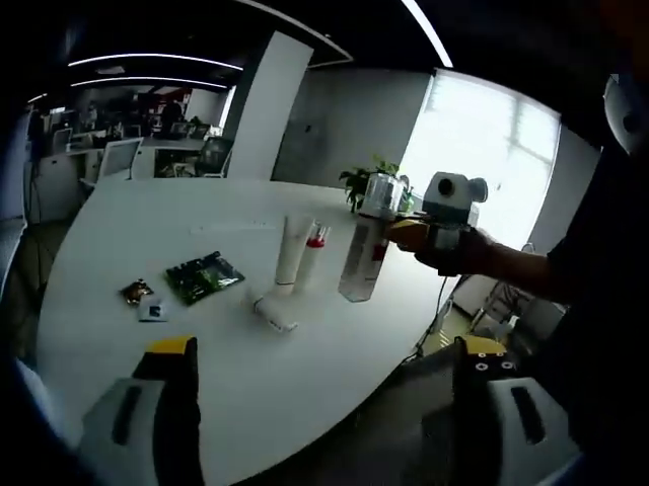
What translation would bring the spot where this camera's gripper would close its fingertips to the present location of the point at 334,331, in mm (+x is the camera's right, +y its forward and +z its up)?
(13, 270, -122)

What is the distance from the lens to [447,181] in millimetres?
237

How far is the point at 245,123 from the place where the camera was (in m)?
2.382

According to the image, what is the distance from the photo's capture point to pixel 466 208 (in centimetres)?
22.2

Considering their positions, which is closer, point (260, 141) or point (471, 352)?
point (471, 352)

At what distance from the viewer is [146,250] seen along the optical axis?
381mm

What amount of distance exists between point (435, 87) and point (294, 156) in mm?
2611

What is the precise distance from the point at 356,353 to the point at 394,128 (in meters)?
2.797

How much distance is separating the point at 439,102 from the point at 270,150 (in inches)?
96.65

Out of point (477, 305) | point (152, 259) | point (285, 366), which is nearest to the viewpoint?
point (285, 366)

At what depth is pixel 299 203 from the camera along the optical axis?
105.4cm

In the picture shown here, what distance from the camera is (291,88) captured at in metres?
2.457

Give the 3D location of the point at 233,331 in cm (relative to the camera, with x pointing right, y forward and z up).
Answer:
(-16.0, 31.5, -14.9)

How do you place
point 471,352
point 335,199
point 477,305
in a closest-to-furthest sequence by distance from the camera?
point 471,352
point 335,199
point 477,305

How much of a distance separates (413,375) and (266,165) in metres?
3.209

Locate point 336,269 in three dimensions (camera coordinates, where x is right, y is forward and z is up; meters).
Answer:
(0.021, 0.600, -0.075)

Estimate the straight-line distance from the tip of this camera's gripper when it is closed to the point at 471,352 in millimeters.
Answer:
86

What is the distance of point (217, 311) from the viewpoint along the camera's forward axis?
33.8 centimetres

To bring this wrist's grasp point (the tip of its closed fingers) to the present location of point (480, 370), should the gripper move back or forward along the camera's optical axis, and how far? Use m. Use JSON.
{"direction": "back", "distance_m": 0.061}

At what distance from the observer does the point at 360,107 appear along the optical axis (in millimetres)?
2664

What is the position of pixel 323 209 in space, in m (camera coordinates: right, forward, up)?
(-0.023, 1.077, 0.174)

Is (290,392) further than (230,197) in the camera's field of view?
No

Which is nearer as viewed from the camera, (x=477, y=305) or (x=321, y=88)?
(x=477, y=305)

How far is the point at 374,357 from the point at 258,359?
0.213 meters

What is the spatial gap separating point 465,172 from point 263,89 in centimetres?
274.5

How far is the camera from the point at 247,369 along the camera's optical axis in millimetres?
264

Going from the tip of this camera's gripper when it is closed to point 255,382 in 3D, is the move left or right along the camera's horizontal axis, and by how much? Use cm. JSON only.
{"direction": "left", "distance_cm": 10.4}
